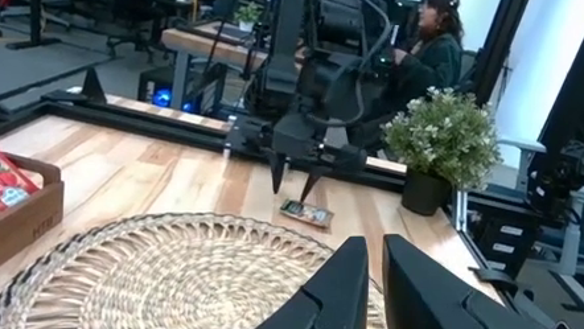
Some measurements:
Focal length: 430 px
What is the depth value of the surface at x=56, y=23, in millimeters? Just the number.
4728
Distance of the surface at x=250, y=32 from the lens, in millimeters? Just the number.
2514
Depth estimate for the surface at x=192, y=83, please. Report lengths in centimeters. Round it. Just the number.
225
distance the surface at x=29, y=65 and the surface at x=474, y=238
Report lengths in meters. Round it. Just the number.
3.84
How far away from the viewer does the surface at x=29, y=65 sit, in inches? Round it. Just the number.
144
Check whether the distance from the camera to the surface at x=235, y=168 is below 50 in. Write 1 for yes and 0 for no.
1
